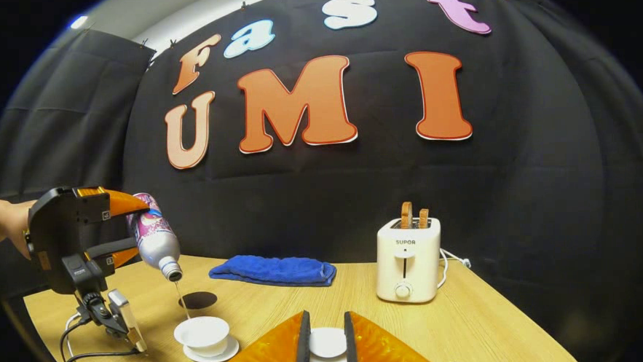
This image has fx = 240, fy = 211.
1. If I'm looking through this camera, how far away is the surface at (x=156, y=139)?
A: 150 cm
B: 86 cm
B
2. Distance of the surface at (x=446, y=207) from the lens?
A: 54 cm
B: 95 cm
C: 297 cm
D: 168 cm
A
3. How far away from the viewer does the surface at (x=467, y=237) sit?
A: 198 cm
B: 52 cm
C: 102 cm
B
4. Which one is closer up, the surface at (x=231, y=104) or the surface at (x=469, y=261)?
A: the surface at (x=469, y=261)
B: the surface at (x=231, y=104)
A
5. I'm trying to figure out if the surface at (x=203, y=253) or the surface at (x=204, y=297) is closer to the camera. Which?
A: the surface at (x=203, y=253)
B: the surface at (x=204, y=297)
B
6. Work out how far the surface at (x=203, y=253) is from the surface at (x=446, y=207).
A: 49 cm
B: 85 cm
B
